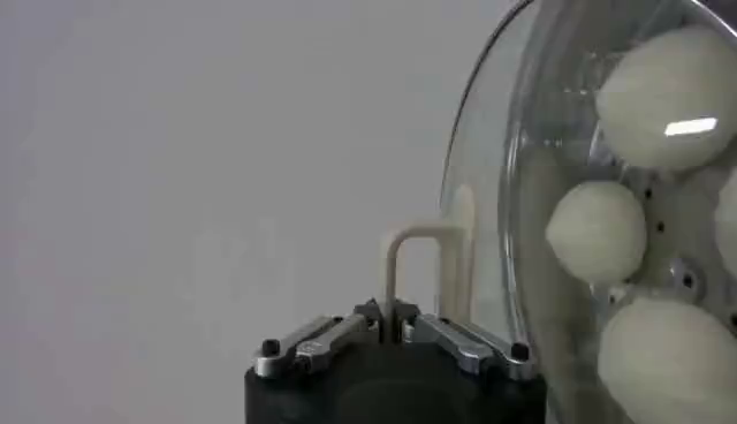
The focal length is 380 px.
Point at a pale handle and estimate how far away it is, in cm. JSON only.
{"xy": [420, 259], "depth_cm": 53.3}
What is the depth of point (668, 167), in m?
0.215
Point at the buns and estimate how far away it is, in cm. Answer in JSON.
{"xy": [594, 232], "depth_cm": 25.6}
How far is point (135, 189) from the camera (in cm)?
51.2
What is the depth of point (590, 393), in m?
0.255
